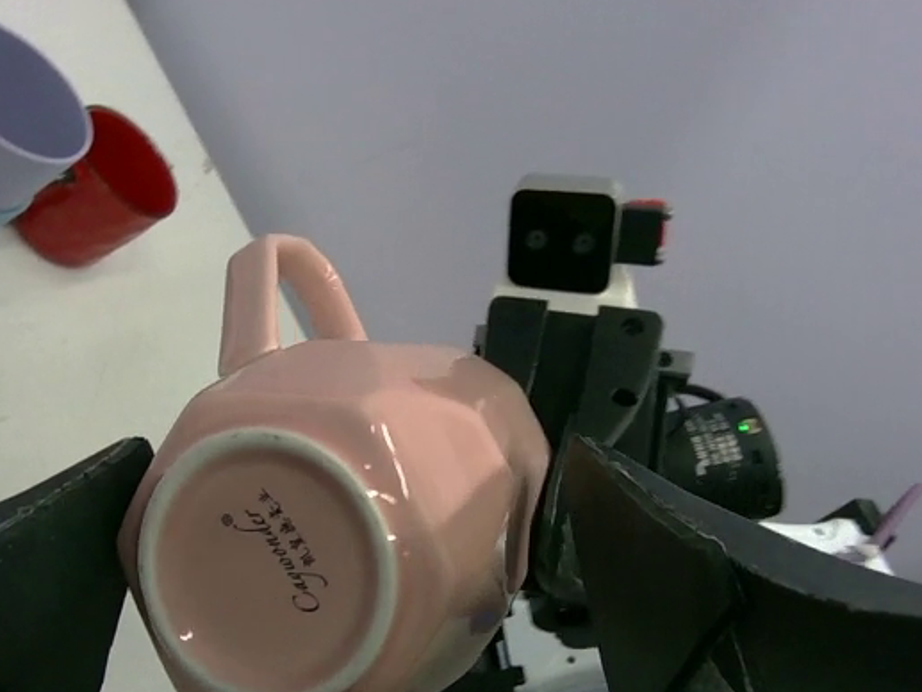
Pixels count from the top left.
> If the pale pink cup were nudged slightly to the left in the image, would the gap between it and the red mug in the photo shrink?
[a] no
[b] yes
b
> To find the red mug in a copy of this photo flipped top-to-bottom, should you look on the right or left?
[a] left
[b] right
a
